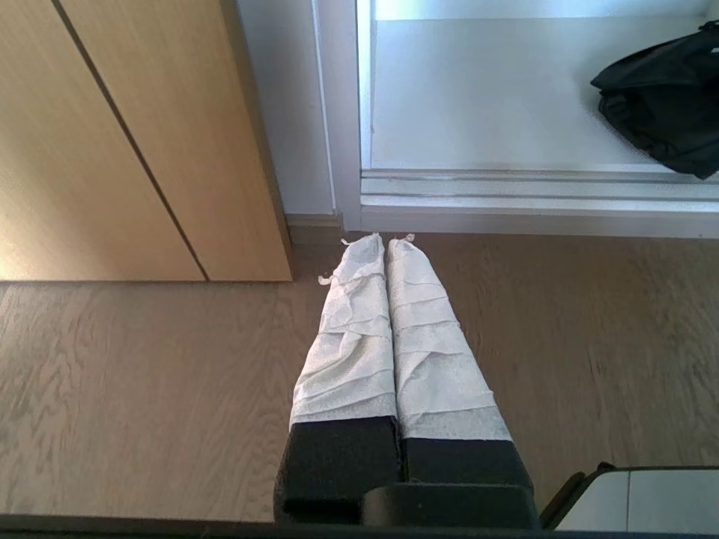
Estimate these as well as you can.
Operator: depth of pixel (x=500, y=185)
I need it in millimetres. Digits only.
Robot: 908
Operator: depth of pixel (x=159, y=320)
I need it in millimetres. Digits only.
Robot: 845
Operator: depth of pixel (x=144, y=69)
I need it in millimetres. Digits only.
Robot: 497
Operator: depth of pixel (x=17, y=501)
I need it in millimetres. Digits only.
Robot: 688
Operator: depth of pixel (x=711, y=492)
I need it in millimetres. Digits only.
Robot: 460
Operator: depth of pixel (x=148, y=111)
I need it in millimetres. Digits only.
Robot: 542
